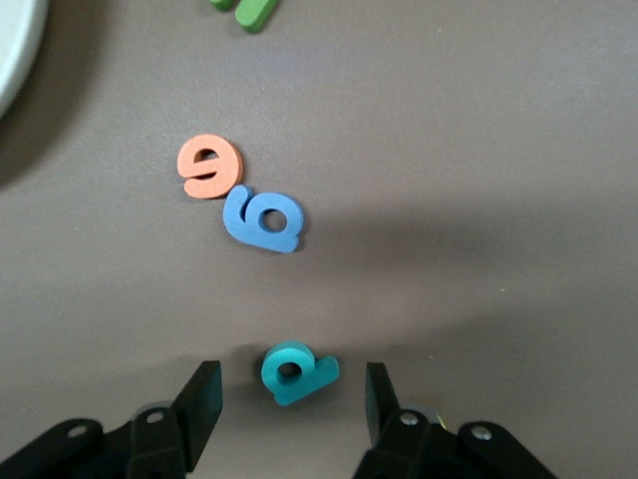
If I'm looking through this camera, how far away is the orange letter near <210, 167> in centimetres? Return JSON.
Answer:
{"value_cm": 15.9}
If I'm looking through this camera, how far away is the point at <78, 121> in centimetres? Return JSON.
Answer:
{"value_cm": 16.5}
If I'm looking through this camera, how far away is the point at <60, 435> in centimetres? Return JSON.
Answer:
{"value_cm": 10.2}
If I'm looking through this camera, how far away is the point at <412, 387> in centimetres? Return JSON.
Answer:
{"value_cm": 17.9}
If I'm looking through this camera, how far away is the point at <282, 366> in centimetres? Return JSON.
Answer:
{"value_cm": 17.7}
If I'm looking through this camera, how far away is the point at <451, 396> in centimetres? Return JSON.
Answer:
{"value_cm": 17.9}
